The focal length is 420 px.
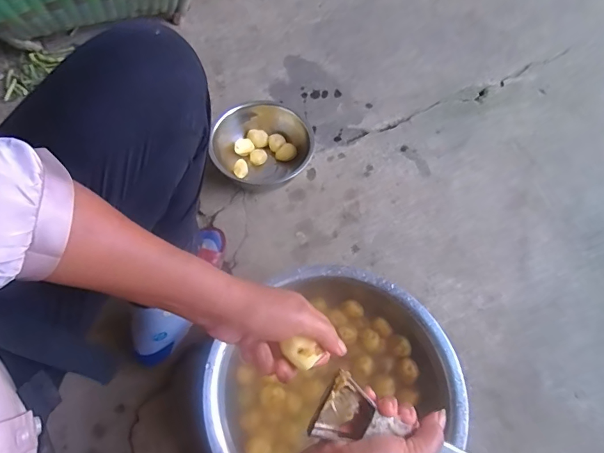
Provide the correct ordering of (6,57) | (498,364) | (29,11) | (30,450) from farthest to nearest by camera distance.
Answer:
(6,57)
(29,11)
(498,364)
(30,450)

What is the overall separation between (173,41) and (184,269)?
7.87 inches

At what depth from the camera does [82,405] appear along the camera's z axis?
62.7 centimetres

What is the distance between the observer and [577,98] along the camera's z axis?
0.964 meters

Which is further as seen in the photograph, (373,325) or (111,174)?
(373,325)

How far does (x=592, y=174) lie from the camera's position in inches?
34.55

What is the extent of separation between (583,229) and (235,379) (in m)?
0.691

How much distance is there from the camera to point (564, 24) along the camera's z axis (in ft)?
3.440

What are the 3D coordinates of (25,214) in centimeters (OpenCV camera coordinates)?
(-18.8, -0.8, 26.9)

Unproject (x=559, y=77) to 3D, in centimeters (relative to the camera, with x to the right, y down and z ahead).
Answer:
(56.6, -32.9, 98.1)

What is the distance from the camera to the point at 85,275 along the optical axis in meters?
0.313

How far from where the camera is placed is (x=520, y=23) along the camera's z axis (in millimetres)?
1036

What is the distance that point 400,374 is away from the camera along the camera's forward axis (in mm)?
628

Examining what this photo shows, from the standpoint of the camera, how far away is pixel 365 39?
100.1 centimetres

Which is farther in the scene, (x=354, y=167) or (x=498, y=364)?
(x=354, y=167)

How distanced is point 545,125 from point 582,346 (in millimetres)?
453

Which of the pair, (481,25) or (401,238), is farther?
(481,25)

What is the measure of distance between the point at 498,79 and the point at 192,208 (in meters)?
0.809

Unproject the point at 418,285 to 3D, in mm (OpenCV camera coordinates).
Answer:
(201, 103, 750)

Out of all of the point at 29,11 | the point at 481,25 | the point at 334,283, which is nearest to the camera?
the point at 334,283

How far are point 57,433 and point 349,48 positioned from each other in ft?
3.122

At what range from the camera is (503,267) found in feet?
2.553

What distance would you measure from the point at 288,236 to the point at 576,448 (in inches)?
21.33
